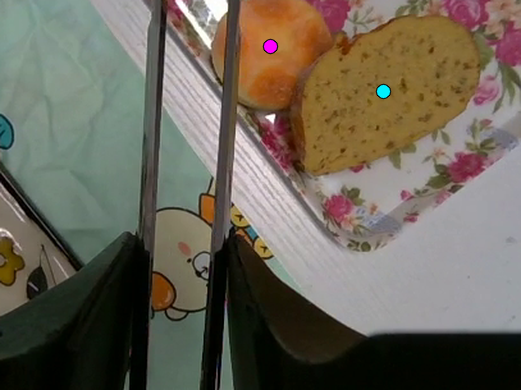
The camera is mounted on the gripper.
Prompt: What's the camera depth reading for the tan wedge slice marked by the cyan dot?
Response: 0.268 m

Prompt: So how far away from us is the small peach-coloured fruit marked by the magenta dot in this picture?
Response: 0.271 m

